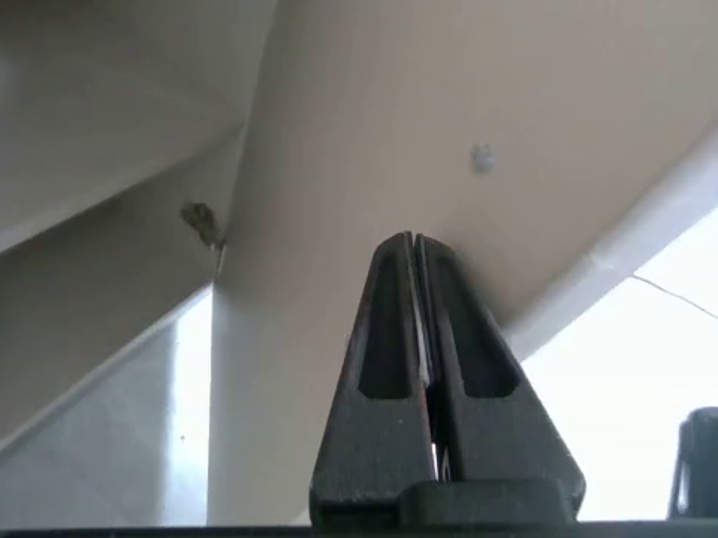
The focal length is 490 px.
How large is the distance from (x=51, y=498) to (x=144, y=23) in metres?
0.56

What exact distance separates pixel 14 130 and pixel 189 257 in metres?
0.31

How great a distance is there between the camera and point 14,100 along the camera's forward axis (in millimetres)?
418

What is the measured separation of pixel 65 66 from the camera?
1.529 feet

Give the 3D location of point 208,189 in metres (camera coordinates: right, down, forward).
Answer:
(-0.178, -0.095, 0.589)

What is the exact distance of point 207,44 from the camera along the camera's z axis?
18.92 inches

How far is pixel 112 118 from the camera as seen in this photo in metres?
0.45

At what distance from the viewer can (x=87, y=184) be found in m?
0.38

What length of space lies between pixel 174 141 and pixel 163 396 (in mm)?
413

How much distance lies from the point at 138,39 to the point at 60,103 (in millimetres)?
133

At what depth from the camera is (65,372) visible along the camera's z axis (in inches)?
22.45

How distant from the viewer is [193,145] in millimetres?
459

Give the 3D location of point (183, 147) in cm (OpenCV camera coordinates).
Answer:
(-15.9, -11.1, 45.1)

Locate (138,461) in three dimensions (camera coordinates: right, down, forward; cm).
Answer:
(-29.3, 25.6, 65.4)

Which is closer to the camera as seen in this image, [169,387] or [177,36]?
[177,36]

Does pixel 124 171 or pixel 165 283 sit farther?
pixel 165 283

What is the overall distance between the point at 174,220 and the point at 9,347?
23.8 cm

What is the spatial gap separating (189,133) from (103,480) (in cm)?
45.8

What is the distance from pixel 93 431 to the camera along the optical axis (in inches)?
25.66

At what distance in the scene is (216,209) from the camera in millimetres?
602

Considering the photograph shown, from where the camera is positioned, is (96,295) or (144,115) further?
(96,295)
